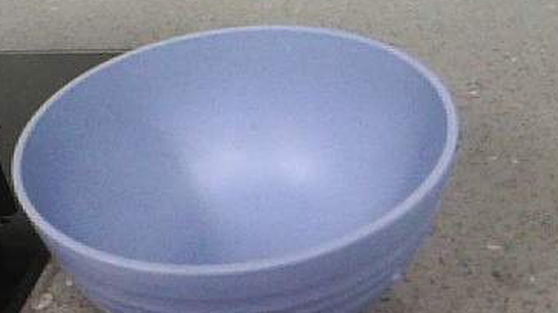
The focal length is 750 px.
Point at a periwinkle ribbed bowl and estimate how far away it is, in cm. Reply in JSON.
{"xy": [233, 186], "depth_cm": 31.4}
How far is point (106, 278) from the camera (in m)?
0.213
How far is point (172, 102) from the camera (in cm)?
31.4
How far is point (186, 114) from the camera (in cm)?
31.5
